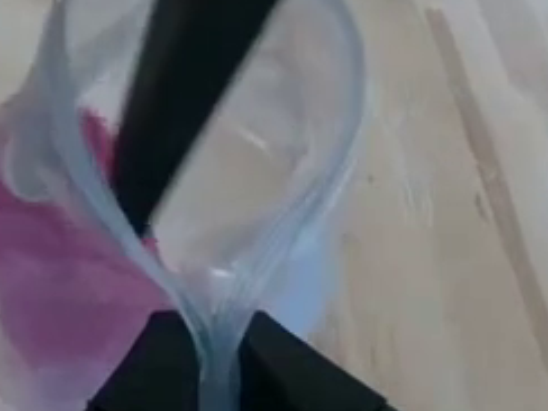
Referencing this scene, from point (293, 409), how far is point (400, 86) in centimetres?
35.6

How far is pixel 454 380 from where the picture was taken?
312 mm

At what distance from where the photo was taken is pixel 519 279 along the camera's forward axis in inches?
14.23

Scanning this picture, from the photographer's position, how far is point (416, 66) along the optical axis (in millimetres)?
431

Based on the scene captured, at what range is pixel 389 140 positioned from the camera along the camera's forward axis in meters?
0.385

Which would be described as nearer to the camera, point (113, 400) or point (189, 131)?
point (113, 400)

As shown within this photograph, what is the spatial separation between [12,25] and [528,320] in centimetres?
27.4

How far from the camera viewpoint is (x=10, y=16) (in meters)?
0.339

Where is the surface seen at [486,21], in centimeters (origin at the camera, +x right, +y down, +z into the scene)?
(12.8, -11.4, 48.6)

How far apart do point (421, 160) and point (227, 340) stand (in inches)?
11.87

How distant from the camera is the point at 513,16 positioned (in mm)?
499

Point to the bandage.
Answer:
(46, 257)

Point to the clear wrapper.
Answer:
(221, 124)

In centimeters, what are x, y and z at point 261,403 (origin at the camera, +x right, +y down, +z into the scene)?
(-0.2, 2.3, 8.6)

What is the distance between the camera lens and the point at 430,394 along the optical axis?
0.303 meters

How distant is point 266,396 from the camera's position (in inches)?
3.29

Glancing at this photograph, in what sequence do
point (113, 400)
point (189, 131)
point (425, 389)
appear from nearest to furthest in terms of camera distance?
1. point (113, 400)
2. point (189, 131)
3. point (425, 389)

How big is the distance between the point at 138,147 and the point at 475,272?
0.276 m
